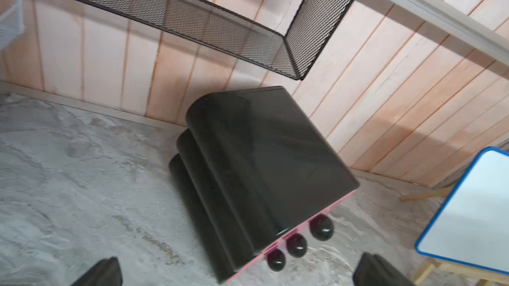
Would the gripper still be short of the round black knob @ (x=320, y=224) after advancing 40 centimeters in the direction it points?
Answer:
no
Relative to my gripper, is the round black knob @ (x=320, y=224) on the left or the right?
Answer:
I'd say right.
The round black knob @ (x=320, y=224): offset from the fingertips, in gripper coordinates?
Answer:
Shift 9.6 centimeters right, 14.9 centimeters down and 15.5 centimeters forward.
